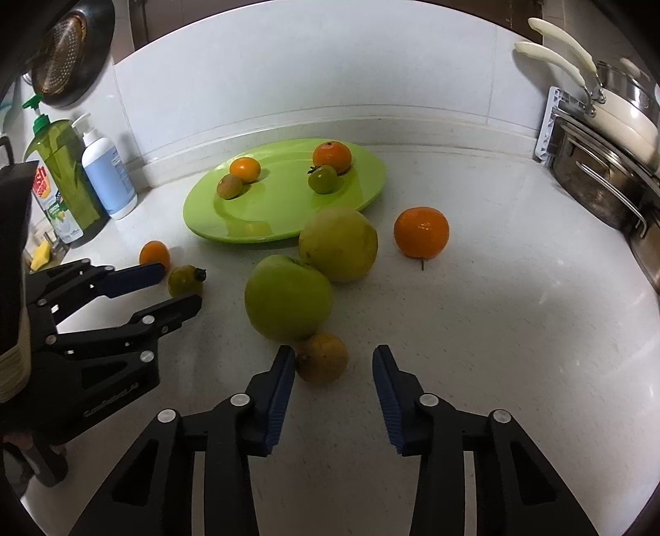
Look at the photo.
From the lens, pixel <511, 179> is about 28 centimetres away.
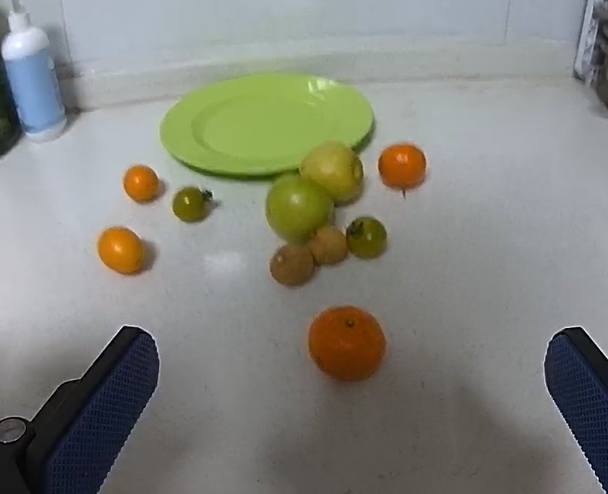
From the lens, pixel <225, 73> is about 55 centimetres away.
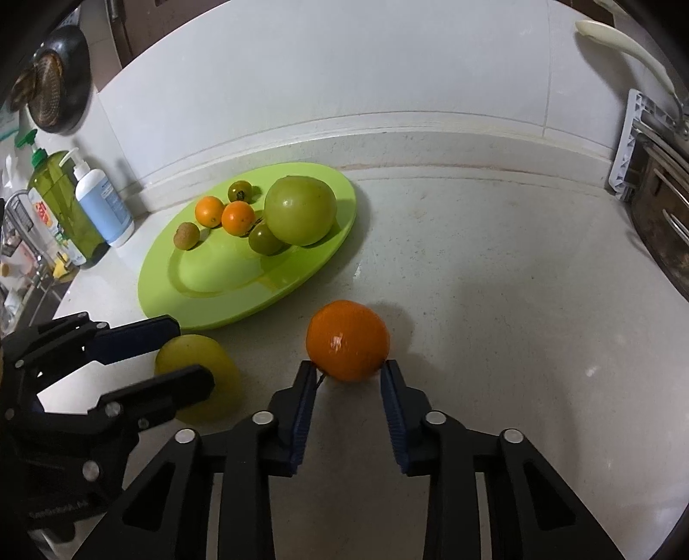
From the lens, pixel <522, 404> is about 11 centimetres away.
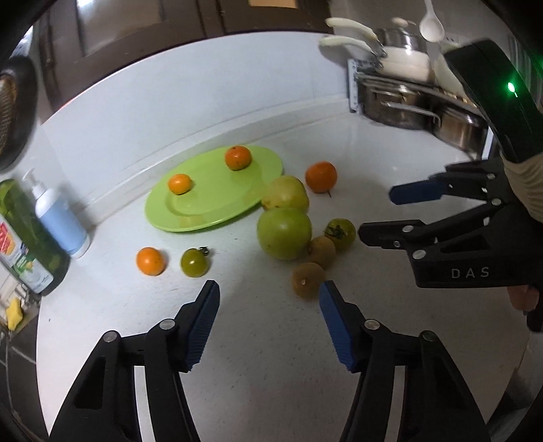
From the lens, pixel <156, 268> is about 20 centimetres away.
